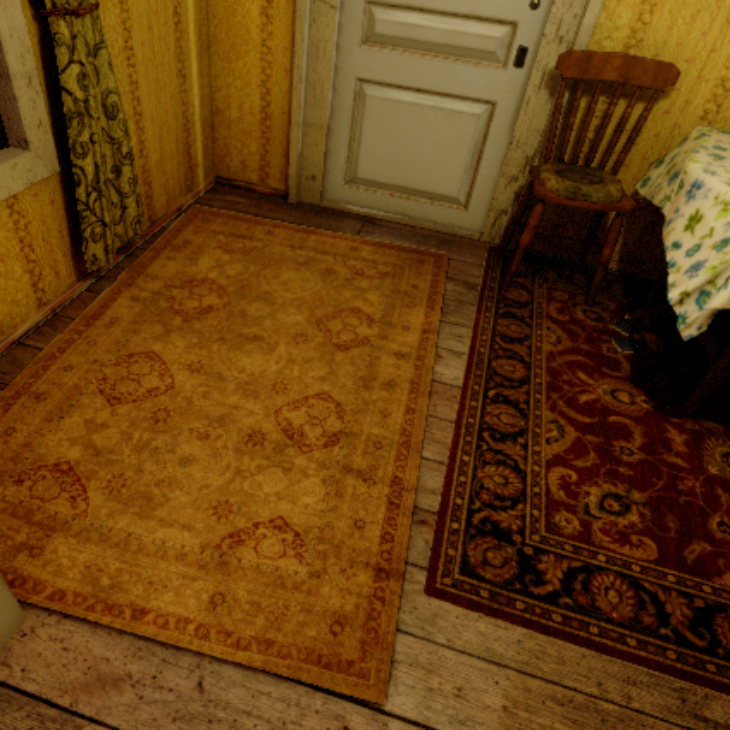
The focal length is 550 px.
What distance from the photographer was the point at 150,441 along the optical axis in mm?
1978

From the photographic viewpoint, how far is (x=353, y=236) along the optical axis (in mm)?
3484

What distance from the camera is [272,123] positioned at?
3.55 m

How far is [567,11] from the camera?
293cm

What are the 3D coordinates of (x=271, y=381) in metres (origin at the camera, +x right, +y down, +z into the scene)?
(-0.41, 0.08, 2.33)

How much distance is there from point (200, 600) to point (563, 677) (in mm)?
1065

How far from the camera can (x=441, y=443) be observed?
2.22 metres

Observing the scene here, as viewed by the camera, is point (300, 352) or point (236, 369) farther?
point (300, 352)

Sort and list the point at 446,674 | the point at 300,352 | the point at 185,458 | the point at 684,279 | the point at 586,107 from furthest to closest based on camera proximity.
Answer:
the point at 586,107 → the point at 300,352 → the point at 684,279 → the point at 185,458 → the point at 446,674

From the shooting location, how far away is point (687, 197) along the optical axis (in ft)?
7.95

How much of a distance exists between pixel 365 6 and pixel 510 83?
0.89m

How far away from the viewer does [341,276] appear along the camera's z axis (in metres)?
3.09

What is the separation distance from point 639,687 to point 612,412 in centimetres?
120

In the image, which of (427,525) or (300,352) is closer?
(427,525)

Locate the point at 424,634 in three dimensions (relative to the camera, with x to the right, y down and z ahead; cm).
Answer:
(17, 80, 159)

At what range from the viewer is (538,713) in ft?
4.82

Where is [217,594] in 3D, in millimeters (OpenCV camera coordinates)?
(-441, 686, 1563)

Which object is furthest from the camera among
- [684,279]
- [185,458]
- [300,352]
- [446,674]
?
[300,352]

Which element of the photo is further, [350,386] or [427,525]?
[350,386]

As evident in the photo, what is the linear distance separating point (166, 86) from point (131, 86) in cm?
33

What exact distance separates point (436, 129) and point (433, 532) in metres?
2.50

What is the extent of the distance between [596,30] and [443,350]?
69.4 inches

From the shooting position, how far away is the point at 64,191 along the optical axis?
241cm
